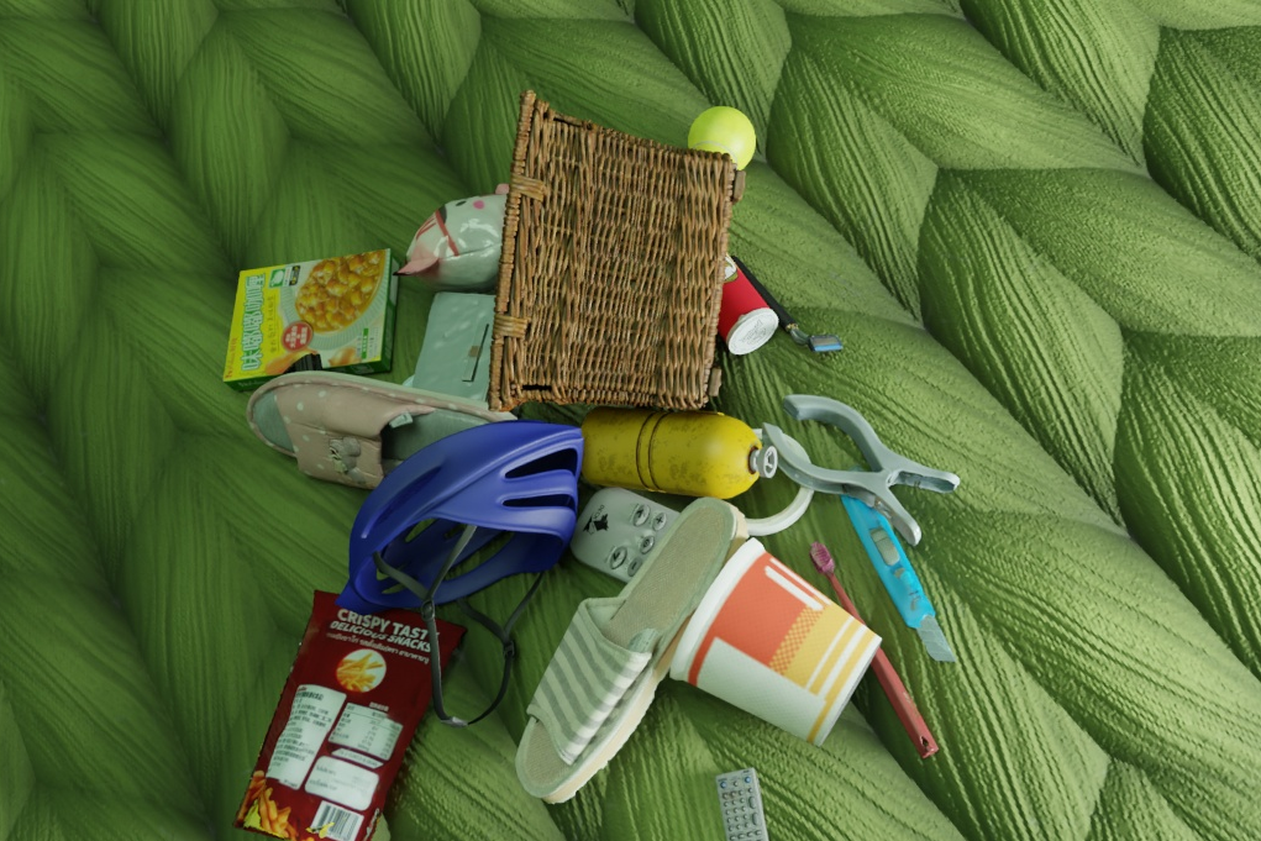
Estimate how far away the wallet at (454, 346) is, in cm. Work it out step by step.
Opposite edges: (466, 292), (444, 394)
True size across the line of sight ≈ 9.7 cm
Size in the image = sqrt((466 - 444)^2 + (394 - 292)^2) = 104 px
Focal length ≈ 1130 px
Depth = focal length * true size / size in the image = 1130 * 9.7 / 104 = 105.4 cm
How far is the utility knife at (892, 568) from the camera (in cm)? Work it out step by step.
Opposite edges: (858, 500), (941, 661)
True size across the line of sight ≈ 14.8 cm
Size in the image = sqrt((941 - 858)^2 + (661 - 500)^2) = 181 px
Depth = focal length * true size / size in the image = 1130 * 14.8 / 181 = 92.4 cm
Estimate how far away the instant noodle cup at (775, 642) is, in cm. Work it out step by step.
Opposite edges: (701, 600), (853, 693)
True size across the line of sight ≈ 13.5 cm
Size in the image = sqrt((853 - 701)^2 + (693 - 600)^2) = 178 px
Depth = focal length * true size / size in the image = 1130 * 13.5 / 178 = 85.7 cm
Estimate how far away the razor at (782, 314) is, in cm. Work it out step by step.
Opposite edges: (732, 259), (842, 348)
True size across the line of sight ≈ 13.0 cm
Size in the image = sqrt((842 - 732)^2 + (348 - 259)^2) = 141 px
Depth = focal length * true size / size in the image = 1130 * 13.0 / 141 = 104.2 cm
